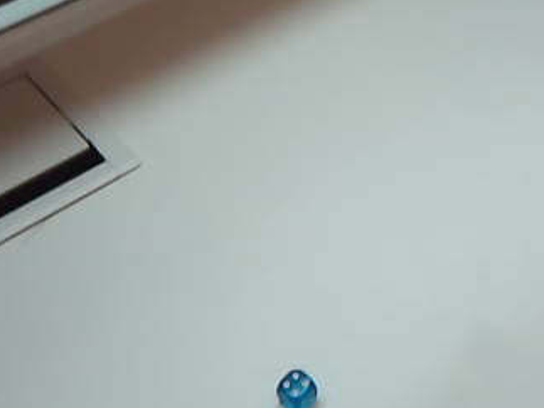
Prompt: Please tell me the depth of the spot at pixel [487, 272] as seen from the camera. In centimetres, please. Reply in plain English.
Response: The camera sees the spot at pixel [487, 272] at a depth of 32.4 centimetres.

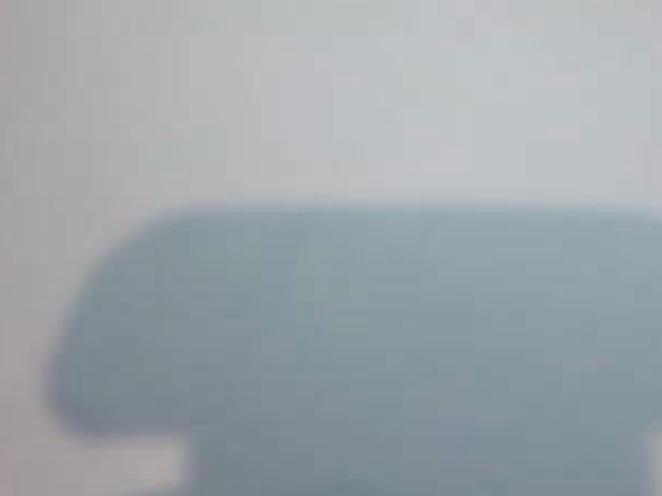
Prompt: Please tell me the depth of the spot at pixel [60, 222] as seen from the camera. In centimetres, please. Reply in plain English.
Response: The camera sees the spot at pixel [60, 222] at a depth of 12.9 centimetres.

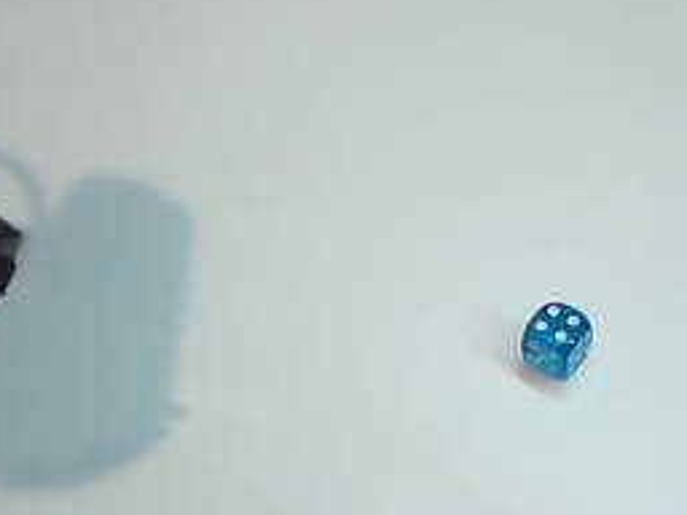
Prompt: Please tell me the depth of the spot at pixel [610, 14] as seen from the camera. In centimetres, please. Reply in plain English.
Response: The camera sees the spot at pixel [610, 14] at a depth of 33.5 centimetres.

